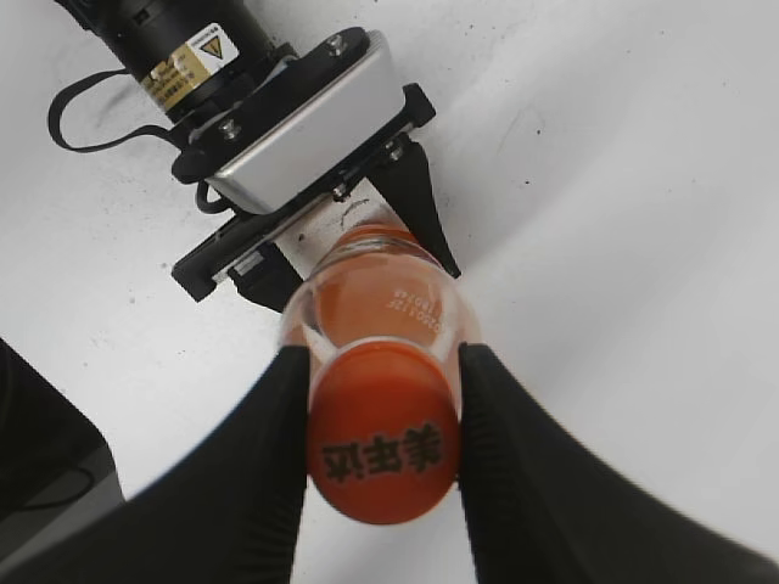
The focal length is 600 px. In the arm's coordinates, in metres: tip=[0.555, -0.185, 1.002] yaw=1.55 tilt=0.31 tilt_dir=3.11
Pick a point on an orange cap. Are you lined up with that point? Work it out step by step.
Orange cap: at (384, 428)
Where the gripper would land: (386, 395)
Offset right in the picture ≈ -0.001 m
Offset up in the picture ≈ -0.001 m
Picture right, in the arm's axes = (cos(yaw), sin(yaw)) = (cos(1.55), sin(1.55)) = (0.021, 1.000)
Picture up, in the arm's axes = (-sin(yaw), cos(yaw)) = (-1.000, 0.021)
Move = offset right · picture right + offset up · picture up = -0.001 · (0.021, 1.000) + (-0.001) · (-1.000, 0.021) = (0.001, -0.001) m
New position = tip + move = (0.555, -0.185) + (0.001, -0.001) = (0.556, -0.186) m
Length of the move = √(0.001² + (-0.001)²) = 0.001 m
Lined up (within 0.02 m)? 0.001 < 0.02, so yes
